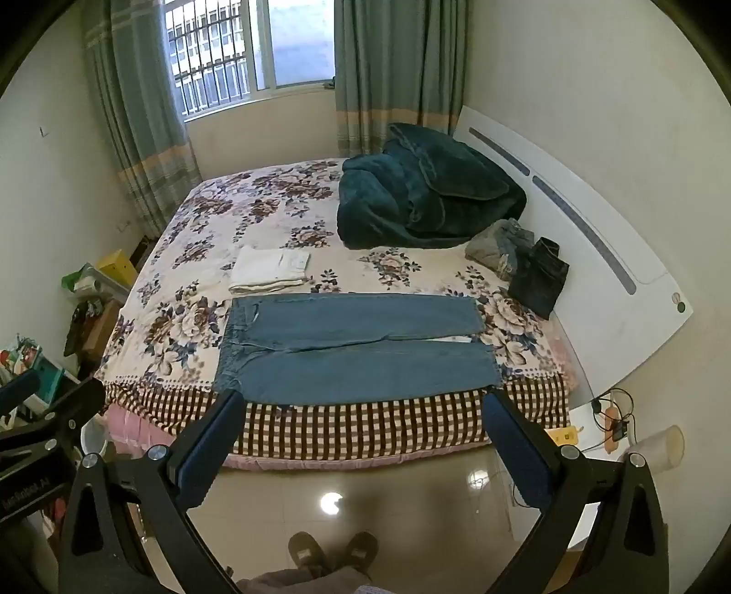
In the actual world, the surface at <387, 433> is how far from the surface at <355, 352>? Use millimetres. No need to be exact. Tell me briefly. Around 218 mm, point to point.
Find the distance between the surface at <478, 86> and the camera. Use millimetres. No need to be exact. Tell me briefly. Roughly 1054 mm.
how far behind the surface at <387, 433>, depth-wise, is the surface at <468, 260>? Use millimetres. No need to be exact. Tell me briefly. Looks like 355 mm.
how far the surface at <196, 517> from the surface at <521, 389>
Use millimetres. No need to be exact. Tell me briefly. Somewhere around 1139 mm.
